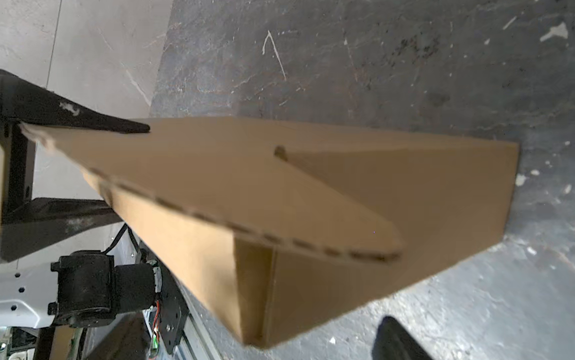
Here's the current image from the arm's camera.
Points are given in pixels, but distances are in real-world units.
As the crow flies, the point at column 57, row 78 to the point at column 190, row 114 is 31.4 centimetres.
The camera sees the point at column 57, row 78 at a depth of 58.9 centimetres.
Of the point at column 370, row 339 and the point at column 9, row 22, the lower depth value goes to the point at column 370, row 339.
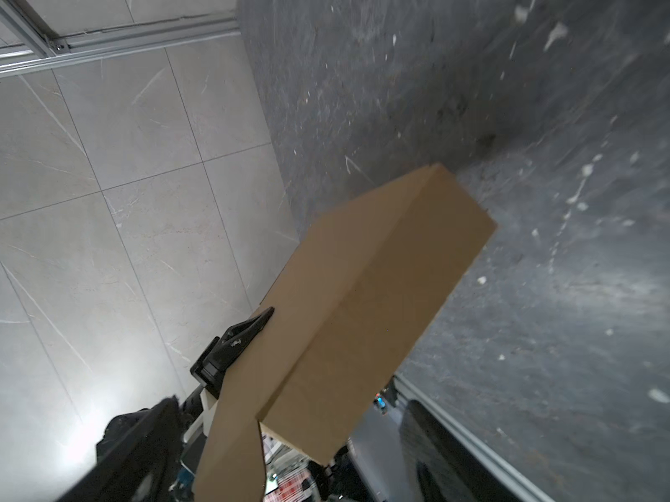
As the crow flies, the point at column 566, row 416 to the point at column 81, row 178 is 89.0 centimetres.
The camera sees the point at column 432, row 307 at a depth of 17.1 centimetres.
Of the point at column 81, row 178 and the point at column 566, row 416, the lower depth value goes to the point at column 566, row 416.
